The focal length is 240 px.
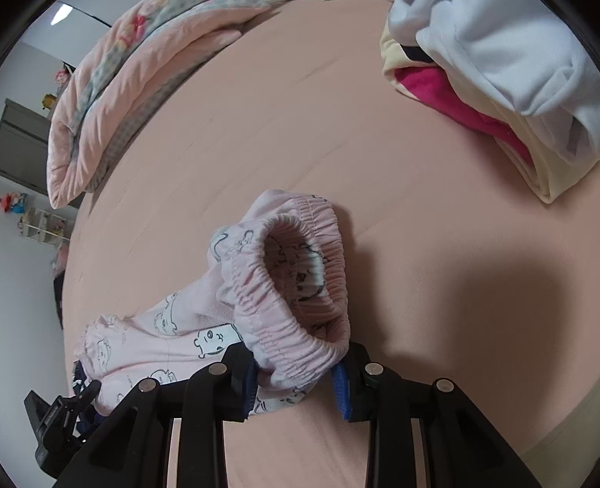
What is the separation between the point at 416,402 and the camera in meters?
0.059

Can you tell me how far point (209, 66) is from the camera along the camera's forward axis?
15.67 inches

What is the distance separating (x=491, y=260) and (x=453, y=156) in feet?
0.203

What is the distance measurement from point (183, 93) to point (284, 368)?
0.573 metres

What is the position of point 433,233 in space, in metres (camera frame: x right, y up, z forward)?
(0.066, 0.006, 0.104)

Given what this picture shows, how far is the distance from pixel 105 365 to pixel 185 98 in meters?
0.485

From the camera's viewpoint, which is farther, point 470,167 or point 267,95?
point 267,95

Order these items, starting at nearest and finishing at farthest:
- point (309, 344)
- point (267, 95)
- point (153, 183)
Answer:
point (309, 344) → point (267, 95) → point (153, 183)

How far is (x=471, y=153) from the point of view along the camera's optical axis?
10.3cm

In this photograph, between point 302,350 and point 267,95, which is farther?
point 267,95

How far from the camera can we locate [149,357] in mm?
157

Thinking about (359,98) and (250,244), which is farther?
(359,98)

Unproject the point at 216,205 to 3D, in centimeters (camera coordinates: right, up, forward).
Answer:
(-7.0, 3.3, 19.1)

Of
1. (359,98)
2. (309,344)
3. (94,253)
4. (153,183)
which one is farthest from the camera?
(94,253)

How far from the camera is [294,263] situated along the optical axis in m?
0.104

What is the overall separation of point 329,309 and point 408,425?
5.7 cm

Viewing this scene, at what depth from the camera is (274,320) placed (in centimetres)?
8.0

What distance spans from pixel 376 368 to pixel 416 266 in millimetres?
54

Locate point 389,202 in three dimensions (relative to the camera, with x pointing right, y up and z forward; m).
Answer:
(0.048, 0.022, 0.120)

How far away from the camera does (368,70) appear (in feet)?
0.529

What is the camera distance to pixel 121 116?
41.5 cm

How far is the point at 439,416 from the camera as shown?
48 mm

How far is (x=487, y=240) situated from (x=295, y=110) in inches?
6.87
